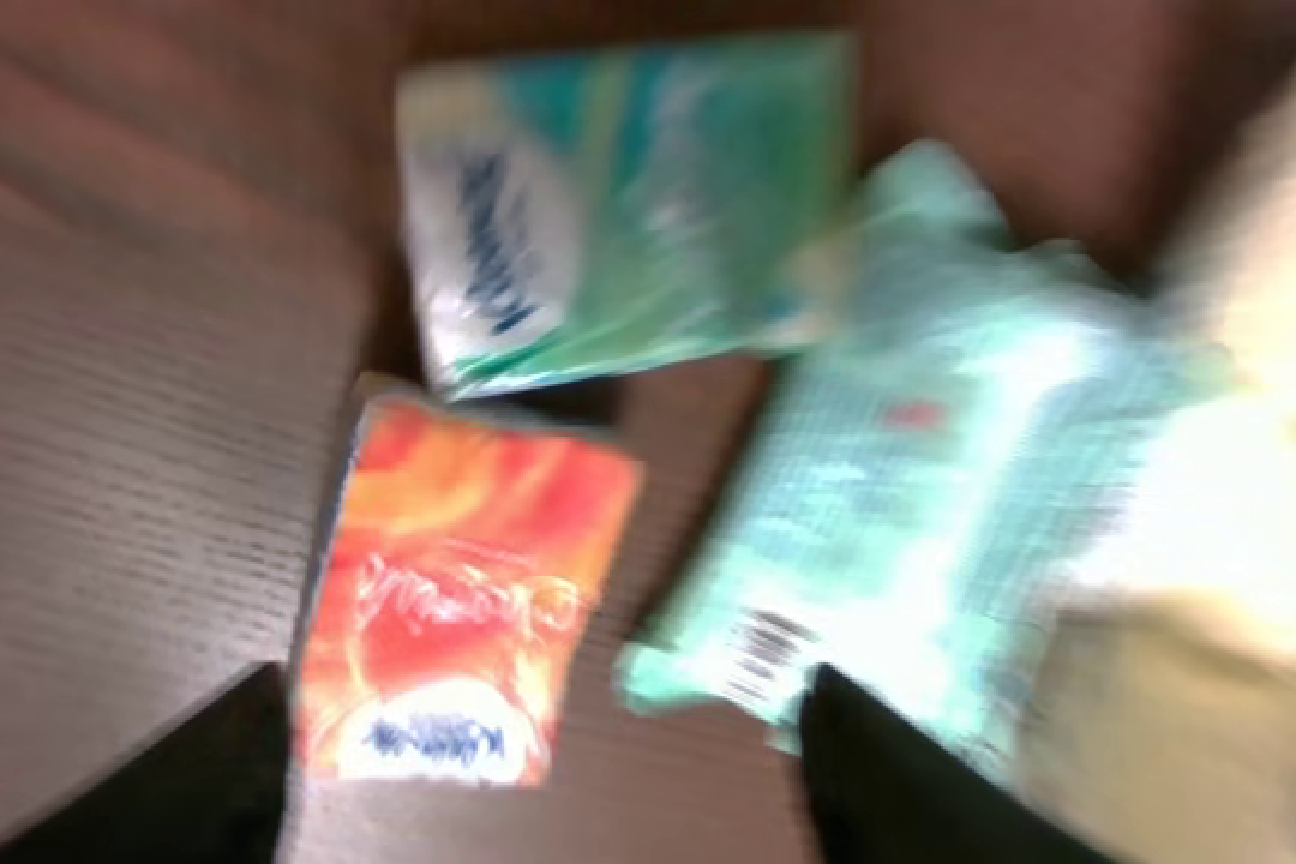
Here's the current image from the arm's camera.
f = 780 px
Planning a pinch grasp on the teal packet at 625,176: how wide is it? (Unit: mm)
Somewhere near 51 mm.
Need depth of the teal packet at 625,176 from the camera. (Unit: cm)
The camera is 12.7 cm from the teal packet at 625,176.
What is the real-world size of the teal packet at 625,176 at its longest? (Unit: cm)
It comes to about 7.3 cm.
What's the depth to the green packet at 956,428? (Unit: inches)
The green packet at 956,428 sits about 5.7 in away.
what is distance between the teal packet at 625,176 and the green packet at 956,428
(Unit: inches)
Around 3.1 in, point to point.
